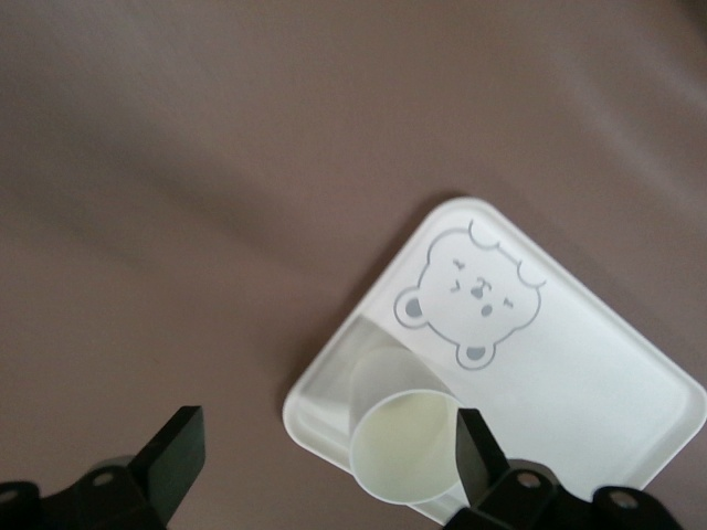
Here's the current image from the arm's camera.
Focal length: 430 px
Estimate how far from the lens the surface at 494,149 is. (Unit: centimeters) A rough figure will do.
29 cm
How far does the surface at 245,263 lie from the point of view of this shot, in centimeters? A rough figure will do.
29 cm
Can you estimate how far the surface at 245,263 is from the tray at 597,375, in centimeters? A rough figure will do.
29 cm
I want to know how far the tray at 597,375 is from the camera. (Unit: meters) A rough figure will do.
0.34 m
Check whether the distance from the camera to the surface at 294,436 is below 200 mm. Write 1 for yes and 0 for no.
0
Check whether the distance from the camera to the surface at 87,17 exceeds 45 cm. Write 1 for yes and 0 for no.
0
